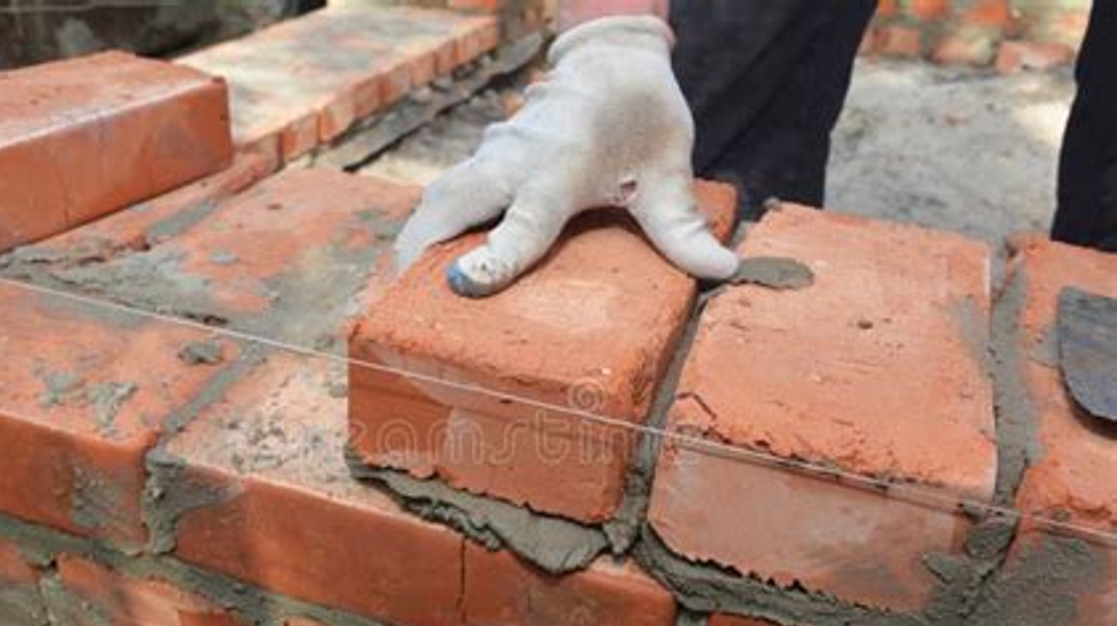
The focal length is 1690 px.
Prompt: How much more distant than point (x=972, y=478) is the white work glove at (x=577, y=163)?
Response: 4.3 inches.

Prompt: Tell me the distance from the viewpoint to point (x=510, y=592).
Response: 29.3 inches.

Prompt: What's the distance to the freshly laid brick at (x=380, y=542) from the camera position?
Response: 29.6 inches.

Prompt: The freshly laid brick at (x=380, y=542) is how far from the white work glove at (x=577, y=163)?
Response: 7.8 inches.

